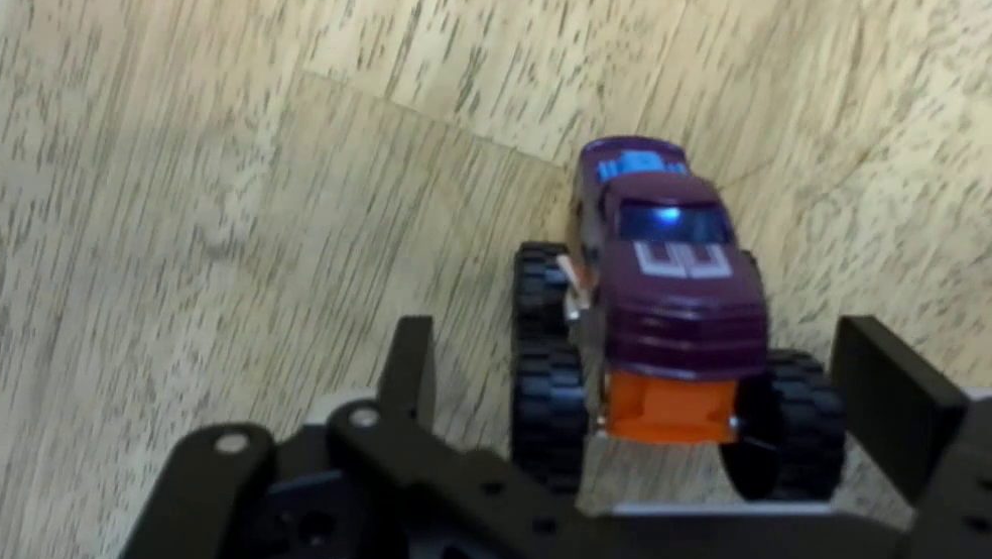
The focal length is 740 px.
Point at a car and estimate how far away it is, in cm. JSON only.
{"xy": [650, 366], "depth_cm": 12.0}
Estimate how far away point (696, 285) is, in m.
0.120
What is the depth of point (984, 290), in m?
0.173
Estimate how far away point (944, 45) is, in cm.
16.2
